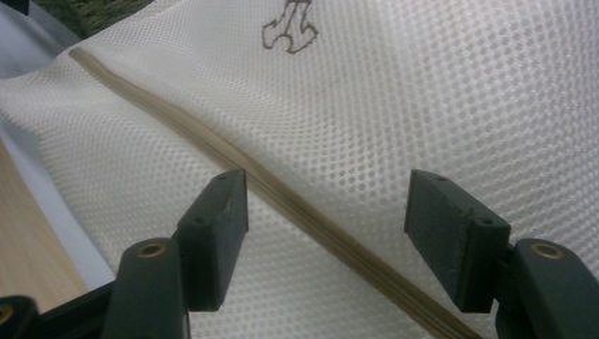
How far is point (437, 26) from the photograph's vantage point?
142 mm

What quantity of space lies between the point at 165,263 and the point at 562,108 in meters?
0.149

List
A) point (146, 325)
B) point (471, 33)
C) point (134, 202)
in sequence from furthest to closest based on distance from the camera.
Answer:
point (134, 202), point (471, 33), point (146, 325)

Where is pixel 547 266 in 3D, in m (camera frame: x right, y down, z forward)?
(0.051, 0.020, 0.062)

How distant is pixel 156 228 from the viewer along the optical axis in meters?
0.165

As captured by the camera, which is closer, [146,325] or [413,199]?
[146,325]

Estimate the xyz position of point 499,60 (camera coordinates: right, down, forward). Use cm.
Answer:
(8.2, -4.5, 12.5)

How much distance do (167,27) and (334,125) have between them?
0.169m

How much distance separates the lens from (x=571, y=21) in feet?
0.414

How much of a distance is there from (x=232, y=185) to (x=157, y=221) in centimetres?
9.7

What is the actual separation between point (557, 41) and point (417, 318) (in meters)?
0.124

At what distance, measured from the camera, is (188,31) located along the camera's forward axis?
0.774 feet

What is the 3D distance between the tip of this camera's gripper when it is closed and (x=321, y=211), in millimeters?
29

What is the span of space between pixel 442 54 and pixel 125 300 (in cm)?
14.5

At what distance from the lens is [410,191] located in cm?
10.7

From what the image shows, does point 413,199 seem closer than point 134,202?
Yes

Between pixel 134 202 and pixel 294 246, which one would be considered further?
pixel 134 202

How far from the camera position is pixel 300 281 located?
13.2 cm

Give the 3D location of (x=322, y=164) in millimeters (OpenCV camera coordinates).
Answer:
(11, -2, 146)

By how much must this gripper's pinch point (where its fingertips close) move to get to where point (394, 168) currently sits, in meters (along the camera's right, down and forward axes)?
(0.032, -0.007, 0.018)

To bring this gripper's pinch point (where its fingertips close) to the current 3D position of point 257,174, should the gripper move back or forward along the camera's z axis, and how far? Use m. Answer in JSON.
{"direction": "forward", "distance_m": 0.048}

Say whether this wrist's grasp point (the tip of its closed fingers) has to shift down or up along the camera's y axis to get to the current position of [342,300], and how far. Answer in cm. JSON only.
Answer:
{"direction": "down", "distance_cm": 4.6}

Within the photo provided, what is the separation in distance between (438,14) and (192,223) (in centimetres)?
14.5

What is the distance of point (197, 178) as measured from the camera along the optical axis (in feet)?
0.541

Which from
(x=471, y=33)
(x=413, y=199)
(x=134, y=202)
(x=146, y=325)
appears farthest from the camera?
(x=134, y=202)

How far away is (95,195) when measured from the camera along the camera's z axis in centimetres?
18.4

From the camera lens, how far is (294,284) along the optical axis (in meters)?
0.132
